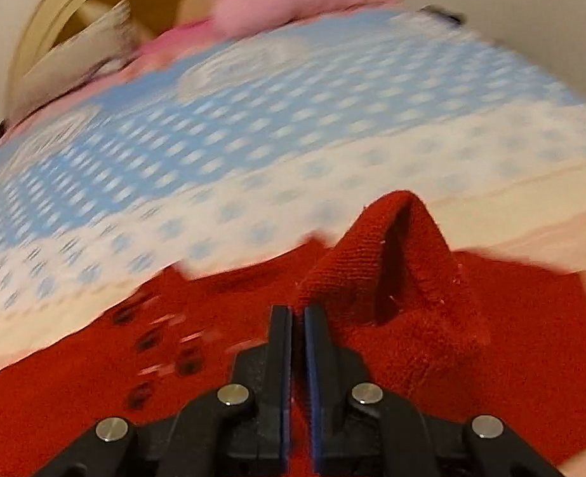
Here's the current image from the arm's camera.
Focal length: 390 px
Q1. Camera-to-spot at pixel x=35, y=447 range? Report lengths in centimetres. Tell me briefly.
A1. 27.6 cm from the camera.

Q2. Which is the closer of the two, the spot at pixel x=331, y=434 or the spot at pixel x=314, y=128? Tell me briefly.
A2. The nearer one is the spot at pixel x=331, y=434.

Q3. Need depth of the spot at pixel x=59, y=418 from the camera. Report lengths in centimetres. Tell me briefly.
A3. Looks like 29.8 cm.

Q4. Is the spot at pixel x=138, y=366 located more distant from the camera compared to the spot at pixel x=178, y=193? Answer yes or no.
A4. no

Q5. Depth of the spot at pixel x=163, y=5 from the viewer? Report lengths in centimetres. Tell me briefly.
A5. Estimated at 139.6 cm.

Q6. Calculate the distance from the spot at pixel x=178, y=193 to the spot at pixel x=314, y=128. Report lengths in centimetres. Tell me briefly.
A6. approx 22.3 cm

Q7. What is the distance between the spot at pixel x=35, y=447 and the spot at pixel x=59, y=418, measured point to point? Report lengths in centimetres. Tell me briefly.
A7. They're about 4.4 cm apart.

